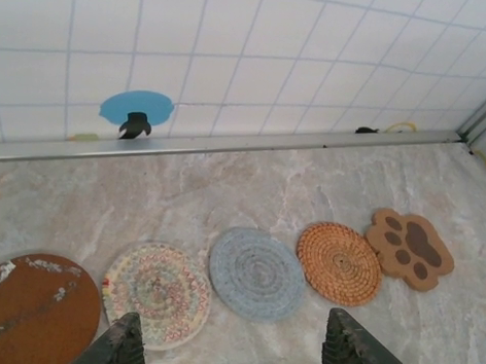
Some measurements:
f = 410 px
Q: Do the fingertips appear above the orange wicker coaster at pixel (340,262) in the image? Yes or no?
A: No.
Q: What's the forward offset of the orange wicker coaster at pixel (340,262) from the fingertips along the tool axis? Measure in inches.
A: Still 12.3 in.
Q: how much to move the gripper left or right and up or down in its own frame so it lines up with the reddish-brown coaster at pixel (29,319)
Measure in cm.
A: It's 16.9 cm to the left and 17.5 cm down in the gripper's frame.
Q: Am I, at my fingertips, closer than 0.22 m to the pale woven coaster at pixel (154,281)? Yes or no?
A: No
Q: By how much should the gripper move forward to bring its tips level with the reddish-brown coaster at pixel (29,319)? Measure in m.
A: Roughly 0.179 m.
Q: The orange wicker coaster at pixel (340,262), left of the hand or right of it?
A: Should be right.
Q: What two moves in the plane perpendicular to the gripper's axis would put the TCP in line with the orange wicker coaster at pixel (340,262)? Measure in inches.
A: To center the orange wicker coaster at pixel (340,262) on the tool axis, the gripper moves 5.1 in to the right and 8.5 in down.
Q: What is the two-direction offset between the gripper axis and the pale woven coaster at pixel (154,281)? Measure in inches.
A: To center the pale woven coaster at pixel (154,281) on the tool axis, the gripper moves 2.9 in to the left and 7.3 in down.
